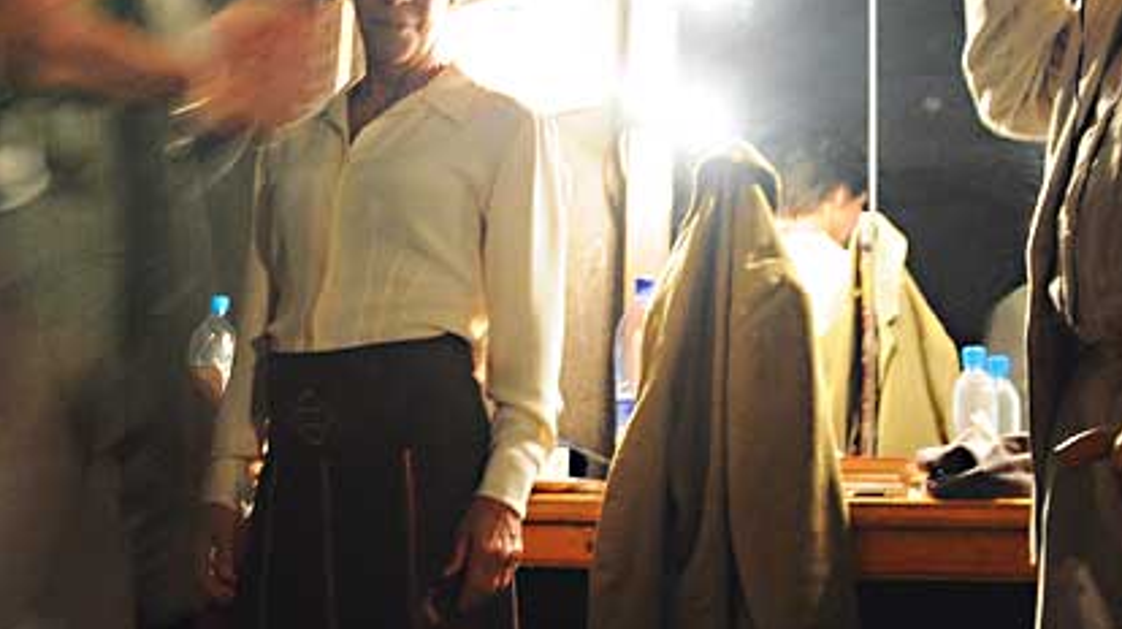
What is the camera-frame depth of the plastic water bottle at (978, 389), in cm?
351.8
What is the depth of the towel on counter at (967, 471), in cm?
306.1
